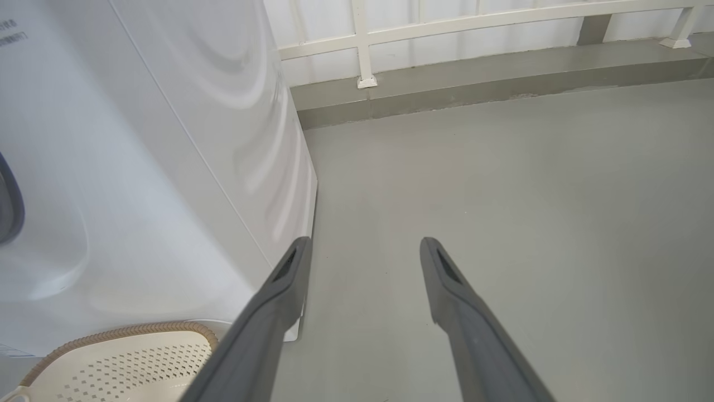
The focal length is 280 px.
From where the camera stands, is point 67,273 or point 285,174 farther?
point 285,174

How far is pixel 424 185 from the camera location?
684mm

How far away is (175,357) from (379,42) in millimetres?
989

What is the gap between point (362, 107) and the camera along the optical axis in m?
0.936

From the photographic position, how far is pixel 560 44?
3.394 ft

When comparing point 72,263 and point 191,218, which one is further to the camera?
point 72,263

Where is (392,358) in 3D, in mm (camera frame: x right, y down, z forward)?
(54, 240, 412)

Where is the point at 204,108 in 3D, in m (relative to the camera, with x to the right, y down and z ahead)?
(-0.149, -0.090, 0.265)

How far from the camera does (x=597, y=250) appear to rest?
0.481m

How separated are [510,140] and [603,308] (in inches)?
18.96

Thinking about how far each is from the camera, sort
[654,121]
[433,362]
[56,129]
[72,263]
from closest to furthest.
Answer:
1. [56,129]
2. [72,263]
3. [433,362]
4. [654,121]

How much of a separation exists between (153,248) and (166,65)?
0.557 feet

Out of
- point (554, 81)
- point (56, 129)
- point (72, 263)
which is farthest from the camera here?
point (554, 81)

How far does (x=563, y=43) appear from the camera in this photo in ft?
3.410

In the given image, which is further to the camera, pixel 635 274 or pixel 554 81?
pixel 554 81

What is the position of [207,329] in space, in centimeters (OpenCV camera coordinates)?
(-19.3, 16.7, 34.9)

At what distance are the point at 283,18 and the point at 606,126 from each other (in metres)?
1.024

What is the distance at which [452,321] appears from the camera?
7.3cm

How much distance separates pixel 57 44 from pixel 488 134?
2.819ft

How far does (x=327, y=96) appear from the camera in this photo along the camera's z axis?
0.977m

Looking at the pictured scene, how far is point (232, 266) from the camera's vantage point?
29.0cm

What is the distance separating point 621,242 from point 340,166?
2.087ft

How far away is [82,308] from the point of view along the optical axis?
34.1 cm
